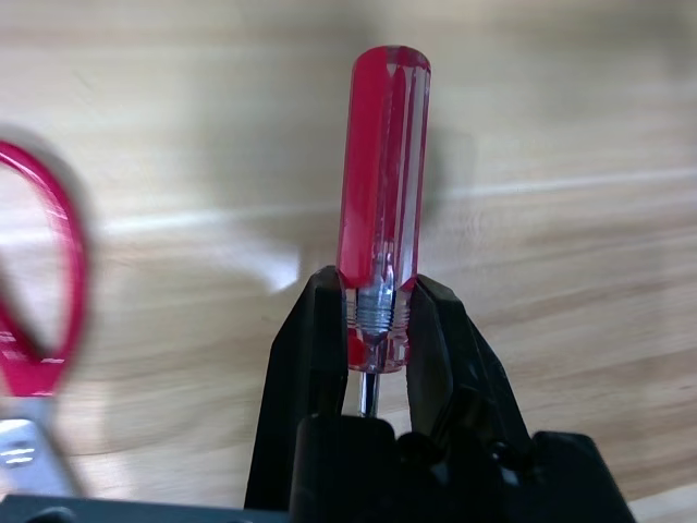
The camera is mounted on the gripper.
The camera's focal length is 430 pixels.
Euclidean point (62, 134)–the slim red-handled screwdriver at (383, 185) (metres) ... 0.11
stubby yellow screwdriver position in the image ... no stubby yellow screwdriver visible
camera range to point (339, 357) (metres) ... 0.08
